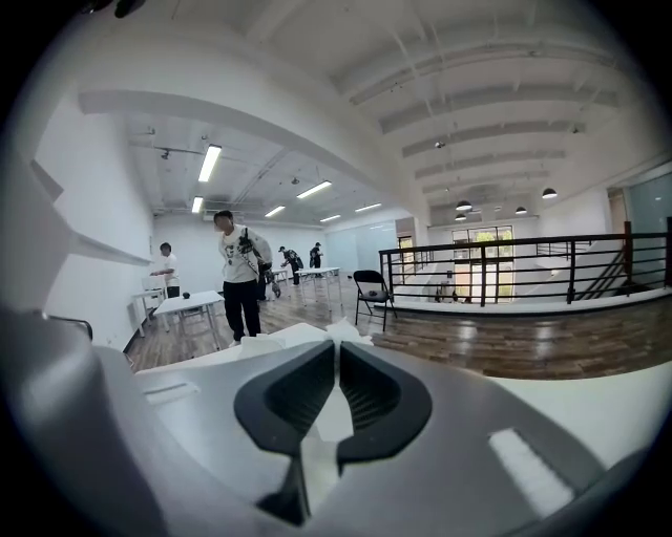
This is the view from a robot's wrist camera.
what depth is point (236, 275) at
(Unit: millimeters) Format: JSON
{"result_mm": 1620}
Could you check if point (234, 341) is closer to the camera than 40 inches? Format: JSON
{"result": false}
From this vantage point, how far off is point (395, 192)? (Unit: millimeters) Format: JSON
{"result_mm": 3056}
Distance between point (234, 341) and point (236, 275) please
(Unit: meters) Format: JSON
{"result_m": 0.844}
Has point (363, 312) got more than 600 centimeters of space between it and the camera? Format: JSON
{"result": false}
